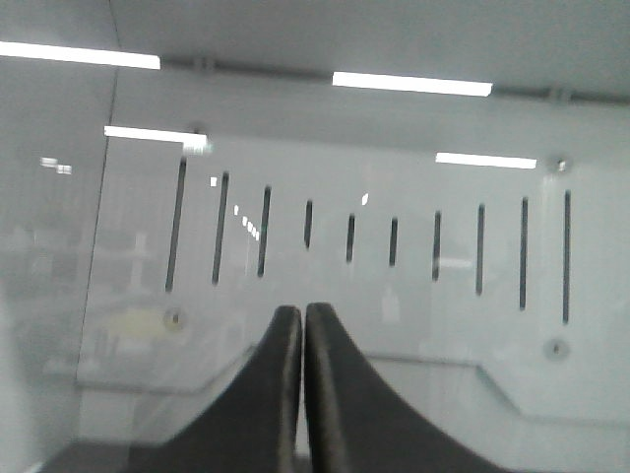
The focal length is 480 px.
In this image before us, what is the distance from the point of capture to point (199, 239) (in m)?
1.084

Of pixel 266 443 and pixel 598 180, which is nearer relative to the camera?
pixel 266 443

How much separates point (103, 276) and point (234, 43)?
0.591 meters

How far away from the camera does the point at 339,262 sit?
1082 mm

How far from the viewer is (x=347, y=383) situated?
3.19 inches

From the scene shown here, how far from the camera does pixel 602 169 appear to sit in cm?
111.7

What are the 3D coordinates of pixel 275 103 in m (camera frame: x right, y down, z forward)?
(-0.067, -0.271, 1.173)

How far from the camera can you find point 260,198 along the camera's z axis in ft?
3.592

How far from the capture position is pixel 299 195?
3.612ft

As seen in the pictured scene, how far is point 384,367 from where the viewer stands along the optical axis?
4.105 feet

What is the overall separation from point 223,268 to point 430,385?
1.680ft

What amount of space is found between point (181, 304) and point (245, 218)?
233mm

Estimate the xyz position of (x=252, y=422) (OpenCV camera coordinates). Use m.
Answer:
(-0.007, 0.029, 0.070)

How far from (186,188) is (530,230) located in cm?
77.7

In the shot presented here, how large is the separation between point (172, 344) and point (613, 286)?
972 mm

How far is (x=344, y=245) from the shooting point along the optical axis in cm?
109.1

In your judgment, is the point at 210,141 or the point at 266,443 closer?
the point at 266,443

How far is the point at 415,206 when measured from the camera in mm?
1101

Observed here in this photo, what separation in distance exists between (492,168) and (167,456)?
3.847 feet

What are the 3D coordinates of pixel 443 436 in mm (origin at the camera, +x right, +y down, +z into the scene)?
(19, 30, 67)
